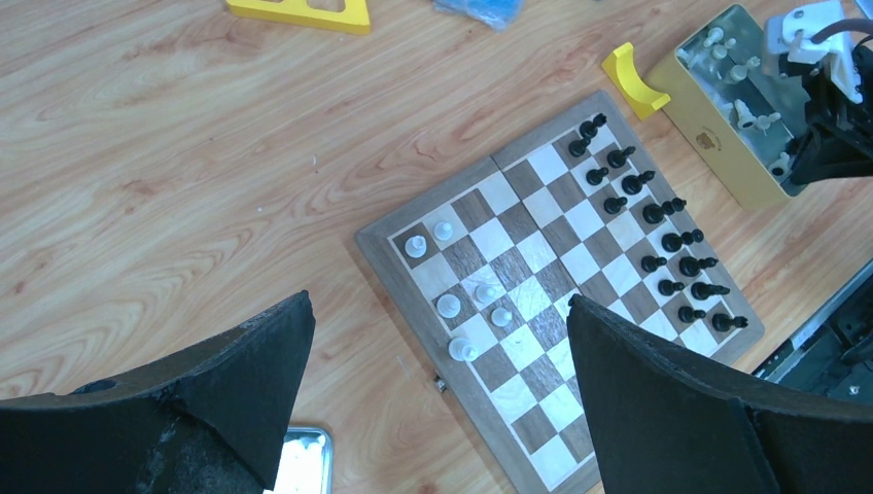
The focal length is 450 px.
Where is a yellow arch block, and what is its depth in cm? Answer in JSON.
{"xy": [647, 100], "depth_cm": 45.6}
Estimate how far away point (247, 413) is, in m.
0.098
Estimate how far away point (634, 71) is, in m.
0.469
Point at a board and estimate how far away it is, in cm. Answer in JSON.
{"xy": [537, 244], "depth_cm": 40.0}
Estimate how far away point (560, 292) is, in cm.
39.6
